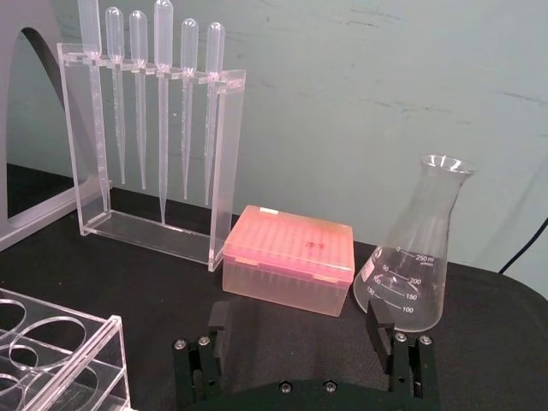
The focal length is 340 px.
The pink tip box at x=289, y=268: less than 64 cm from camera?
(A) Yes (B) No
(A) Yes

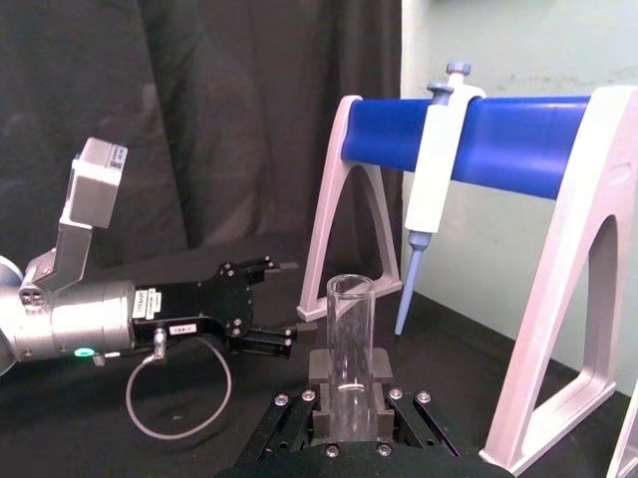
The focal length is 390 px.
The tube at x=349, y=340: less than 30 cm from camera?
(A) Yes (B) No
(A) Yes

